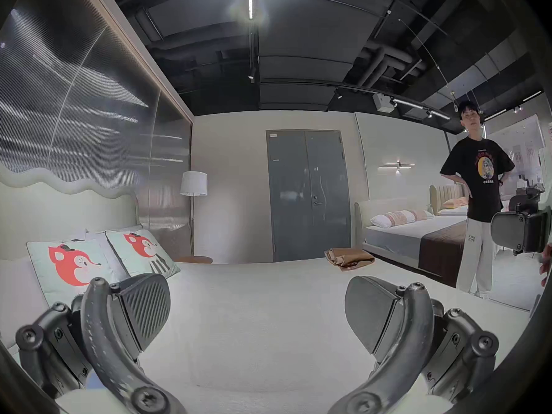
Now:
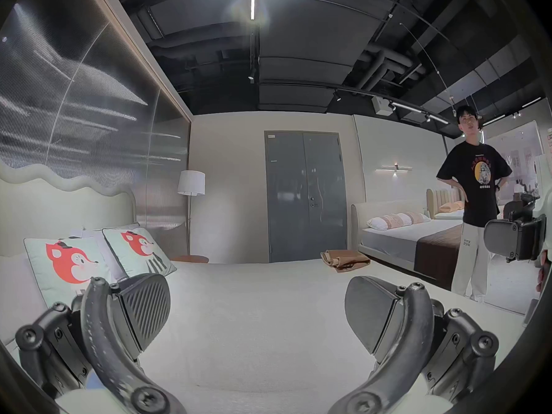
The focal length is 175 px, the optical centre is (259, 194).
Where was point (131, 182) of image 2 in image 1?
[133, 184]
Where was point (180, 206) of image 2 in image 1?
[183, 207]
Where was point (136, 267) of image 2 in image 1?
[140, 268]
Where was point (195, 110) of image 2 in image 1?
[196, 111]
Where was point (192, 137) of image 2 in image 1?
[194, 138]
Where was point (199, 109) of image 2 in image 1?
[200, 109]
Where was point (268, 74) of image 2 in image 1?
[268, 73]
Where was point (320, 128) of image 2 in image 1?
[322, 126]
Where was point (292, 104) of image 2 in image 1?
[292, 103]
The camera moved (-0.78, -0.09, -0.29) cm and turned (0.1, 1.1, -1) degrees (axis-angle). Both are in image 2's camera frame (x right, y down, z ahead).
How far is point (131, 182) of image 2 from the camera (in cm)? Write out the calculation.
In image 1: (133, 184)
Lens distortion: too large to triangulate
Depth ≈ 140.2 cm
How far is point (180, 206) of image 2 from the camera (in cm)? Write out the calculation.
In image 1: (183, 207)
Lens distortion: small
Corrected for the turn = (183, 207) rotated by (-0.1, -1.1, 1) degrees = (179, 206)
Parallax in x = 179 - 180 = -1 px, too small to triangulate
Depth ≈ 257.7 cm
